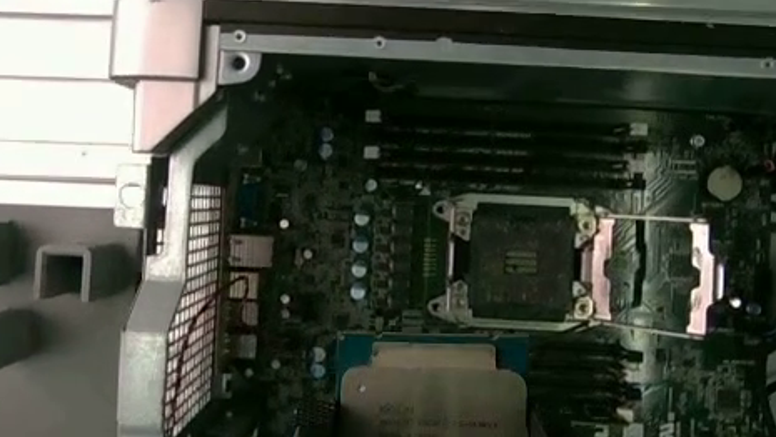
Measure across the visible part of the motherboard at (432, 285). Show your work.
Actual size ≈ 29.9 cm
Opposite edges: (230, 268), (762, 314)
Size in the image = √((762 − 230)² + (314 − 268)²) = 534 px
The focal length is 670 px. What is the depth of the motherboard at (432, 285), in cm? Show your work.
Distance = focal length × actual size ÷ size in the image = 670 × 29.9 ÷ 534 = 37.5 cm
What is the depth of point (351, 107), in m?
0.373
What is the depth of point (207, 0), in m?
0.234
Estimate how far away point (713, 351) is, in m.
0.376
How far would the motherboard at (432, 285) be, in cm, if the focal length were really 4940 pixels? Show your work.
Distance = focal length × actual size ÷ size in the image = 4940 × 29.9 ÷ 534 = 276.6 cm
